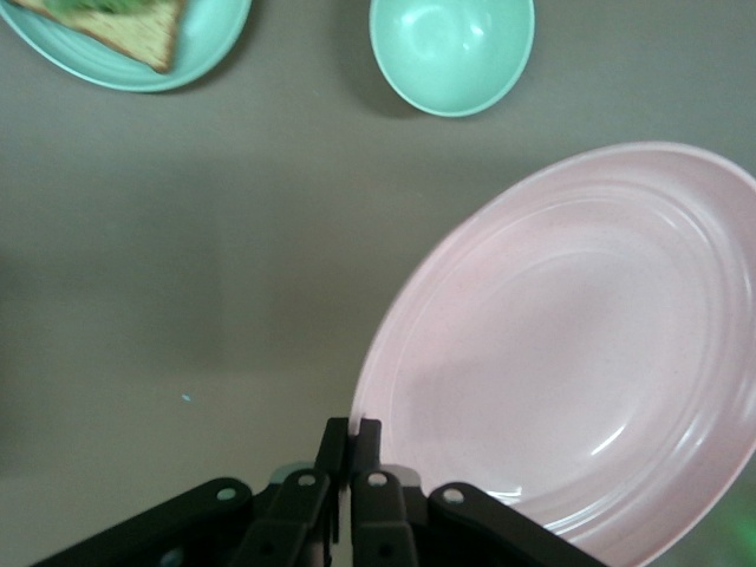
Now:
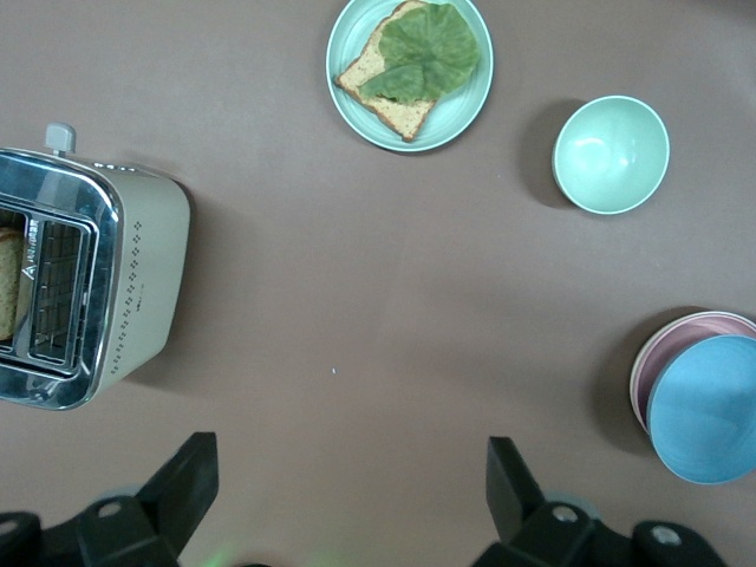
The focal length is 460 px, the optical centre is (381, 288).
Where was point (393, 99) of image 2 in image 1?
[108, 10]
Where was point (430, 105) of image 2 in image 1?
[175, 8]
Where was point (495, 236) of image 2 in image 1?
[335, 177]
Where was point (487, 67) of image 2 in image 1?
out of view
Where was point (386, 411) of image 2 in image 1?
[269, 424]
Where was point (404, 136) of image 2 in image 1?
[153, 65]
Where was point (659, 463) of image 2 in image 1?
hidden
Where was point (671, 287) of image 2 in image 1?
hidden
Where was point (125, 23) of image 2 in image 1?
out of view
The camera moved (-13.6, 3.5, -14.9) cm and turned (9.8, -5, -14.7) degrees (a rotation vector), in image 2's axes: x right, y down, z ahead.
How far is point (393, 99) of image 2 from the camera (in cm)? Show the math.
In image 1: (108, 10)
Lens distortion: small
Without the rotation = (108, 10) rotated by (-9.8, 5, 14.7) degrees = (239, 69)
Shift in x = 239 - 393 = -154 px
Pixels from centre = 239 - 381 = -142 px
Depth = (focal length × move right - pixels from centre × move ahead) / shift = (460 × (-13.6) - (-142) × (-14.9)) / (-154) = (-6256 - 2115.8) / (-154) = -8371.8 / (-154) = 54.4 cm
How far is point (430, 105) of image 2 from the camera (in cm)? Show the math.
In image 1: (175, 8)
Lens distortion: small
Without the rotation = (175, 8) rotated by (-9.8, 5, 14.7) degrees = (295, 79)
Shift in x = 295 - 430 = -135 px
Pixels from centre = 295 - 381 = -86 px
Depth = (focal length × move right - pixels from centre × move ahead) / shift = (460 × (-13.6) - (-86) × (-14.9)) / (-135) = (-6256 - 1281.4) / (-135) = -7537.4 / (-135) = 55.8 cm
